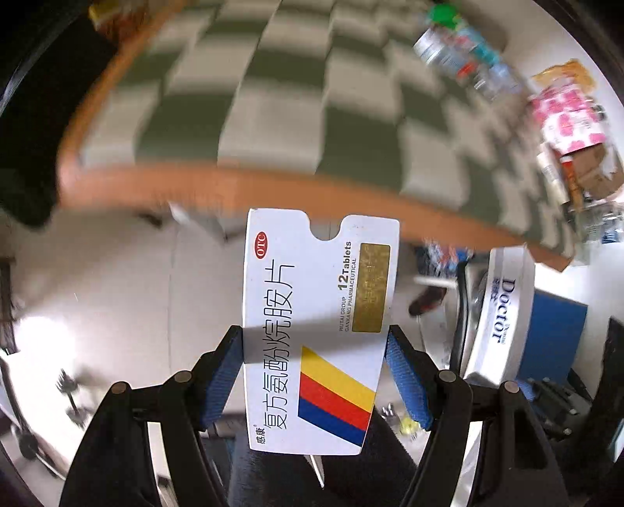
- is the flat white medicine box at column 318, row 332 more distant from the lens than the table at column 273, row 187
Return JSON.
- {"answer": false}
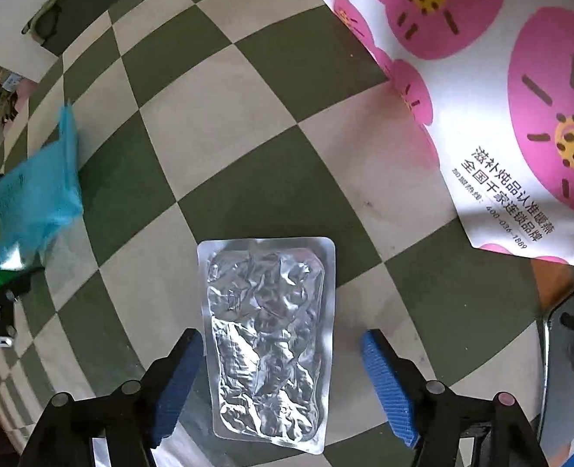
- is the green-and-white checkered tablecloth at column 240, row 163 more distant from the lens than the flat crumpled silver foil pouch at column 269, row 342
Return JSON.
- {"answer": true}
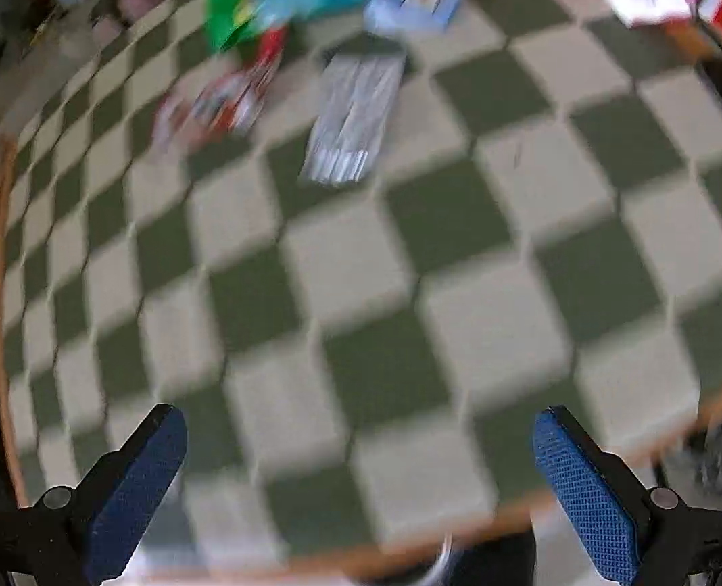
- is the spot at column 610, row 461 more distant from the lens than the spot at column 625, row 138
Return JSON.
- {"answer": false}
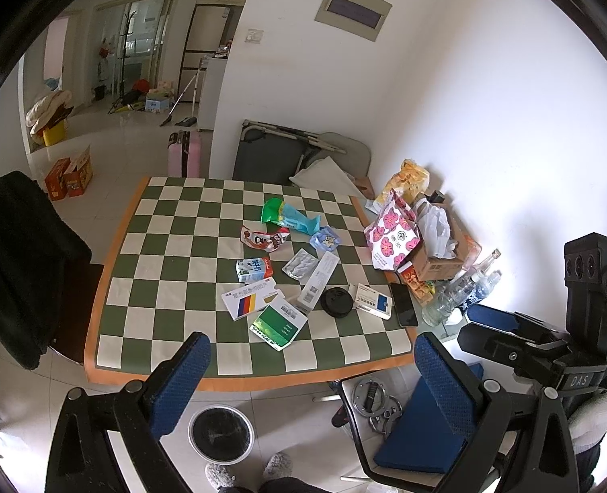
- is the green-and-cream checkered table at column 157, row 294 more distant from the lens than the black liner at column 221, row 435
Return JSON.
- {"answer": false}
